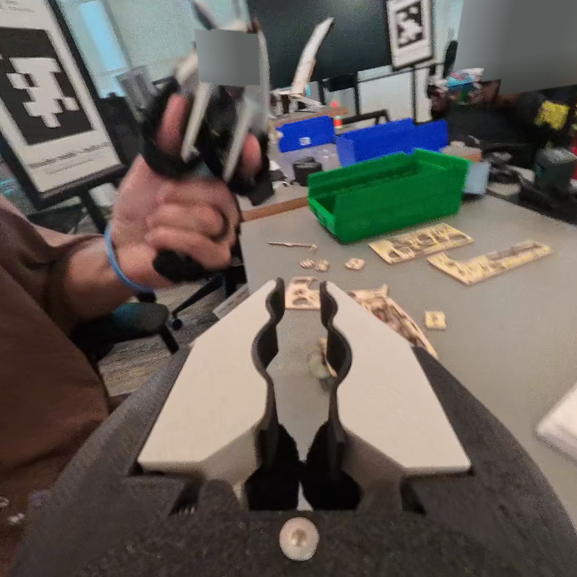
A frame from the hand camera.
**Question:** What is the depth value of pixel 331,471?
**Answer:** 26.8 cm

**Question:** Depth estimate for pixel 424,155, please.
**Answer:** 78.0 cm

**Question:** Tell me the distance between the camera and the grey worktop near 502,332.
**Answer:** 37.6 cm

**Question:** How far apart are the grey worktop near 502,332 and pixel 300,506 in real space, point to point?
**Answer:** 31.0 cm

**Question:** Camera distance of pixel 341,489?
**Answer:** 25.5 cm

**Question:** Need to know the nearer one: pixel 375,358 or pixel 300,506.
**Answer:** pixel 375,358

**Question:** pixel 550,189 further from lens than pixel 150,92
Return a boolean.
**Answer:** false

